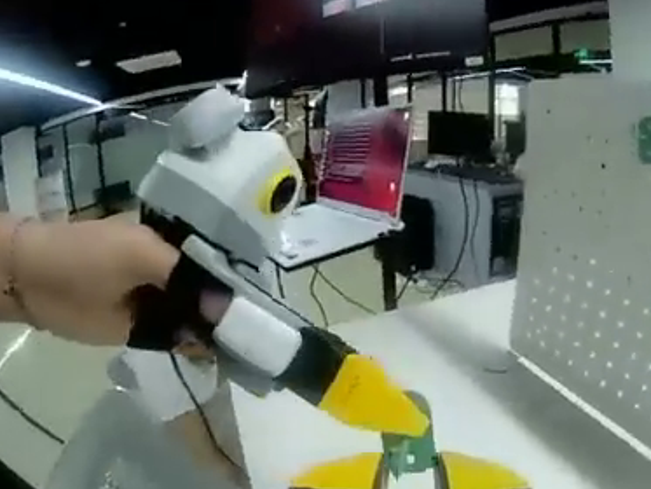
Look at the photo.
### Of the two, point (412, 336) and point (644, 128), which is closest to the camera?
A. point (412, 336) B. point (644, 128)
B

### What's the range from the camera to point (315, 11)?
A. 0.395 metres B. 0.226 metres C. 0.129 metres D. 0.691 metres
D

### Depth to point (349, 72), please.
A. 0.683 metres B. 1.033 metres C. 0.451 metres D. 0.298 metres
A

### How far is point (412, 336) from point (597, 283)?
A. 1.048 metres B. 0.305 metres C. 0.565 metres D. 1.944 metres
B

### Guess how far point (501, 458) is from the lens.
A. 0.953 metres B. 1.709 metres C. 0.531 metres D. 0.296 metres
D

